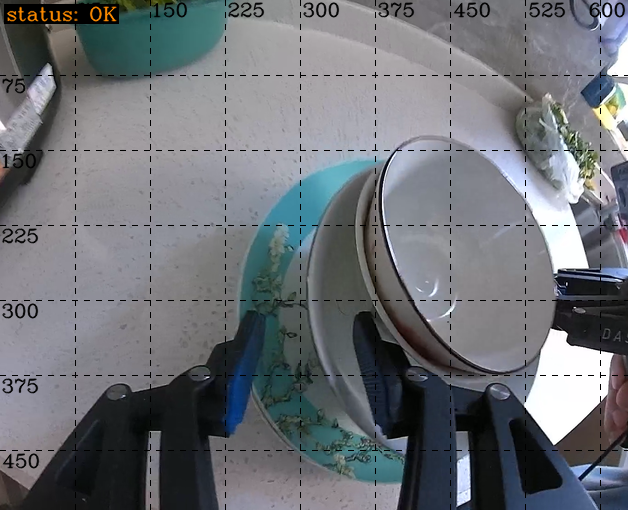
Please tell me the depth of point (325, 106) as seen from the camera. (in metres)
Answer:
0.271 meters
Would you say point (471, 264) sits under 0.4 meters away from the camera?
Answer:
yes
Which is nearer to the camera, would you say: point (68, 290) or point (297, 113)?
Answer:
point (68, 290)
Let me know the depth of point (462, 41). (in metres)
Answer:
0.380 meters
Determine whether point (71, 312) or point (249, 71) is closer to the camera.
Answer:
point (71, 312)
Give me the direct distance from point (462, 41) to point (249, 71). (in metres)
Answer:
0.439 meters
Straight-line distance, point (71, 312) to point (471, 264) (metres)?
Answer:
0.271 meters
